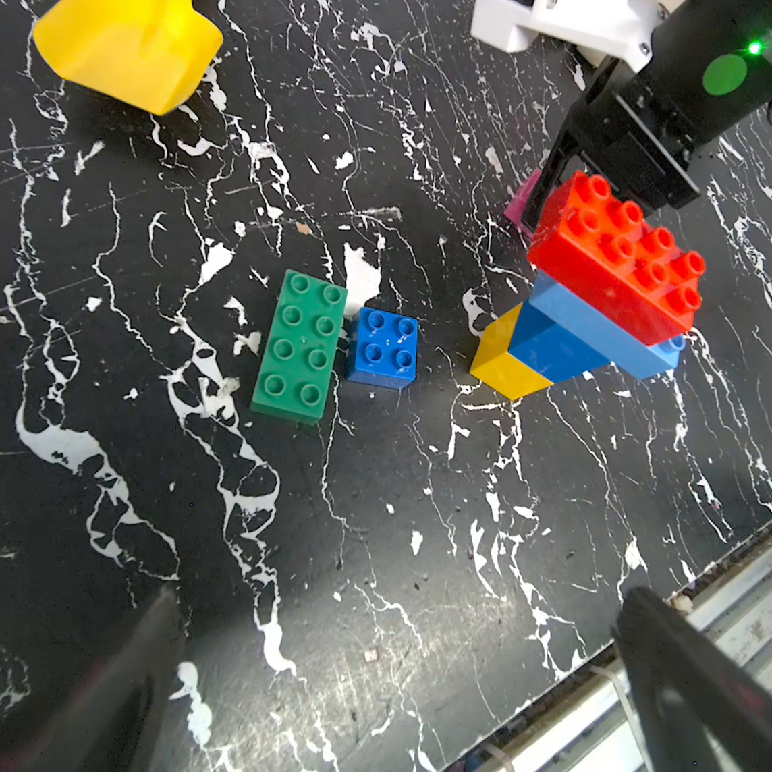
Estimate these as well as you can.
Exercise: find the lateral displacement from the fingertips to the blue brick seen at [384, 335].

left by 1.0cm

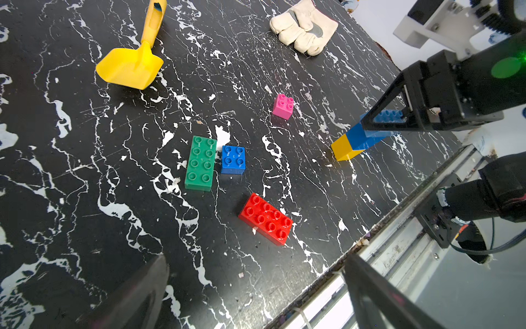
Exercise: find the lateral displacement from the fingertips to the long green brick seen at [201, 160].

left by 7.0cm

